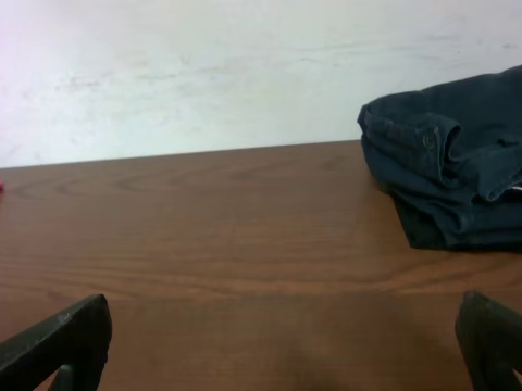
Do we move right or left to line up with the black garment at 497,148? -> Right
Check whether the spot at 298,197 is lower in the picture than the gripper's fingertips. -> No
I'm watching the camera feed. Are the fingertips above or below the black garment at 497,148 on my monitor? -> Below
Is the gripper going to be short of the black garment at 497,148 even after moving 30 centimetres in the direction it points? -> No
